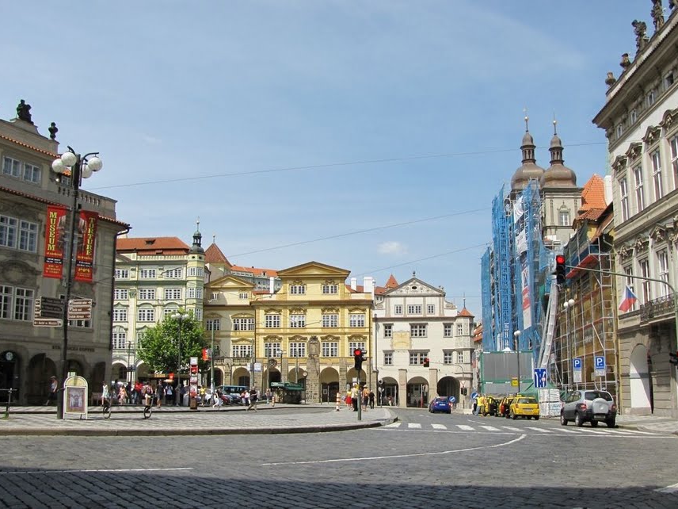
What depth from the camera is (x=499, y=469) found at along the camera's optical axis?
12689 mm

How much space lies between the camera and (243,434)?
2100cm

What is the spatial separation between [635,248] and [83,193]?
113 feet

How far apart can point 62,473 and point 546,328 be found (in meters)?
52.4

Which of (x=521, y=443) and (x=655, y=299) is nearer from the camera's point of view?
(x=521, y=443)

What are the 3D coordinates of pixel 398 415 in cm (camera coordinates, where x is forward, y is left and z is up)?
(4638, -375, -1004)

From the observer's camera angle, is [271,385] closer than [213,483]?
No

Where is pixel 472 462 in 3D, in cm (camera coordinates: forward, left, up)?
(1380, -249, -388)

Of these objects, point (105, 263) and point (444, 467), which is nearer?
point (444, 467)

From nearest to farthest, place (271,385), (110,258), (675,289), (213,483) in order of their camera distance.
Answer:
(213,483), (675,289), (110,258), (271,385)

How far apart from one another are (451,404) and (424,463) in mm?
51195

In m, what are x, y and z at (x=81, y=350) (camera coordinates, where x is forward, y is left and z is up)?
(46.44, 16.03, -5.94)

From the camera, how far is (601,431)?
26871mm

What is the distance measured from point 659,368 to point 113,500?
1315 inches

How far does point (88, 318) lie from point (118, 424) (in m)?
3.98

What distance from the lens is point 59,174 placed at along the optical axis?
47281 millimetres

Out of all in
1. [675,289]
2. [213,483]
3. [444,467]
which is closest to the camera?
[213,483]

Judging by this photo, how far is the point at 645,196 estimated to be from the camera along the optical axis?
38201 mm

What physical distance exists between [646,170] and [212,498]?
34.6m

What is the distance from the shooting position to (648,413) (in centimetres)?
3913

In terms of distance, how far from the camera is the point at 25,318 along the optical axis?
43098 mm

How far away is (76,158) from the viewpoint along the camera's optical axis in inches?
925

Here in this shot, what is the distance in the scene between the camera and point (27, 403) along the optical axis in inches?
1682
